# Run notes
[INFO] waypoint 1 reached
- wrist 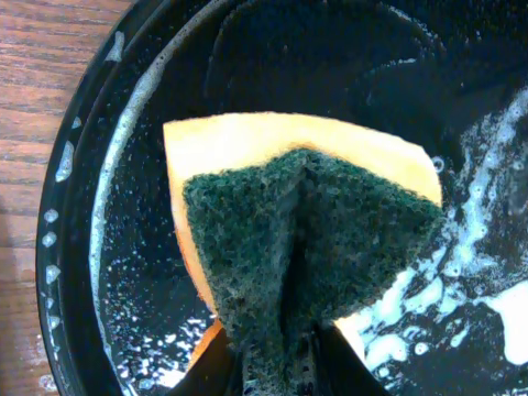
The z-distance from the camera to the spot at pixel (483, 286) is 0.204 m.
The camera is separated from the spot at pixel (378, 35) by 0.171 m.
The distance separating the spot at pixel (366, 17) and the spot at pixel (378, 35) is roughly 0.010 m.
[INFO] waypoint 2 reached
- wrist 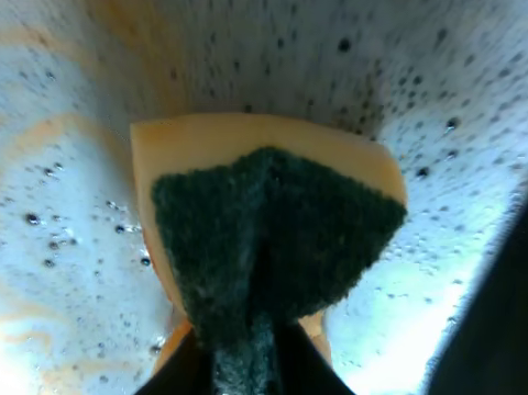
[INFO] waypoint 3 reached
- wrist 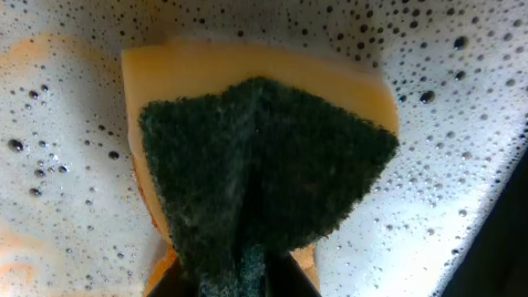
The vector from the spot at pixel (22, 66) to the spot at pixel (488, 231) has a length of 0.141 m.
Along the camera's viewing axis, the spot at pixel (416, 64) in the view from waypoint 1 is 0.175 m out.
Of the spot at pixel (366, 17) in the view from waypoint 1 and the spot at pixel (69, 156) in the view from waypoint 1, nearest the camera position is the spot at pixel (69, 156) in the view from waypoint 1.
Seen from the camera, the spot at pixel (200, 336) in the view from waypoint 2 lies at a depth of 0.071 m.
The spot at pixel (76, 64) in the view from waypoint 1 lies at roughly 0.159 m from the camera.
